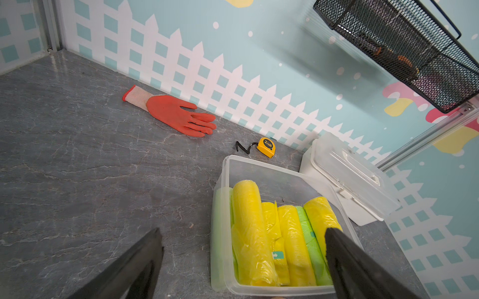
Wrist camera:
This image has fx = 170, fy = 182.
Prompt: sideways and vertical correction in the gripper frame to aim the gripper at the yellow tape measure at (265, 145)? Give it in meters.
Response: The gripper should go 0.074 m to the right and 0.149 m down.

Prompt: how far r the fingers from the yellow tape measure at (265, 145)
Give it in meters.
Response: Roughly 0.435 m.

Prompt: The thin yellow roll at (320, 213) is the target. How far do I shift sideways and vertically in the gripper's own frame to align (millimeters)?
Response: In the gripper frame, pointing the fingers straight at the thin yellow roll at (320, 213) calls for a shift of 163 mm to the right and 188 mm down.

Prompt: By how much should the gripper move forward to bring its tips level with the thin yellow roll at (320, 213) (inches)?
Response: 7.4 in from the fingertips.

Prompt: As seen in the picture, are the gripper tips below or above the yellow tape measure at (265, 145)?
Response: In the picture, the gripper tips are below the yellow tape measure at (265, 145).

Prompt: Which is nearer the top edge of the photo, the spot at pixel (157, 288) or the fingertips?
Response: The fingertips are nearer the top of the photo than the spot at pixel (157, 288).

